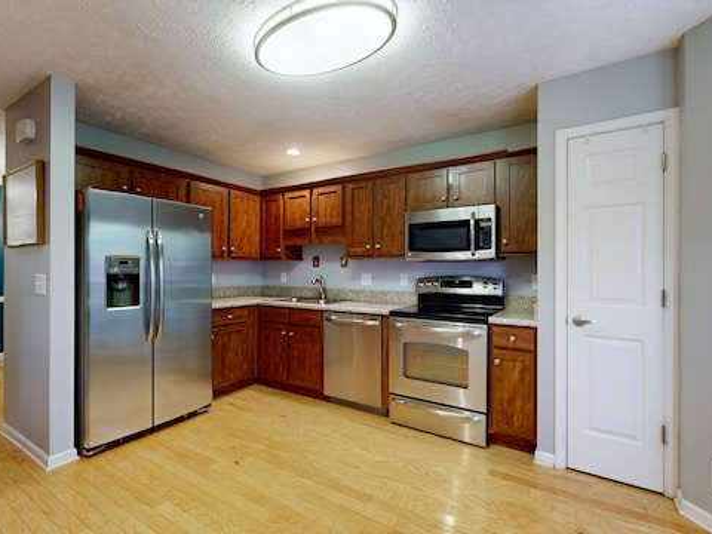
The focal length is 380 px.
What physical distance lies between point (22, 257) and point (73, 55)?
144 centimetres

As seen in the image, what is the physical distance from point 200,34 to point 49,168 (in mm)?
1340

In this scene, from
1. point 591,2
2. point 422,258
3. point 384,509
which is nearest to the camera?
point 591,2

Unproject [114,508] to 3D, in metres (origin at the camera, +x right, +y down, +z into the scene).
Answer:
(-1.26, 1.26, 2.01)

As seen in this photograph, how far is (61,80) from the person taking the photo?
2413 mm

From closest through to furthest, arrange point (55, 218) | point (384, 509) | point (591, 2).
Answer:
point (591, 2)
point (384, 509)
point (55, 218)

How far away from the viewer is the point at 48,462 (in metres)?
2.38

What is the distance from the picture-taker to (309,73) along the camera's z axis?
191 cm

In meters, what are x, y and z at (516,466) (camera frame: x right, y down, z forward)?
(1.04, 1.28, 2.40)

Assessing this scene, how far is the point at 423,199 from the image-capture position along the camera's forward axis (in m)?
3.37

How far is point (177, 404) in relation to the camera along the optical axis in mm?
3056

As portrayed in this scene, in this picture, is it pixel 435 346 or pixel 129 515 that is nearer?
pixel 129 515

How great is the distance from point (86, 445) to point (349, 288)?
2579 millimetres

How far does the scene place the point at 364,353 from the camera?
3.33m

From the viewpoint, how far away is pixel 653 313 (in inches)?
81.1

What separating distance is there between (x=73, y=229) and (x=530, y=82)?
3112mm

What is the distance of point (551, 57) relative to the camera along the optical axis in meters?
2.13

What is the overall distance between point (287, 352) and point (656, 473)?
9.73ft

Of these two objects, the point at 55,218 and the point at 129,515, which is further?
the point at 55,218

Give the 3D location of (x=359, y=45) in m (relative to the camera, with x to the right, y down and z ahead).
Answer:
(0.02, -0.99, 1.69)

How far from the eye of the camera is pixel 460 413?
2.77 meters

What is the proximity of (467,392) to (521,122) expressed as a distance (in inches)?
87.1
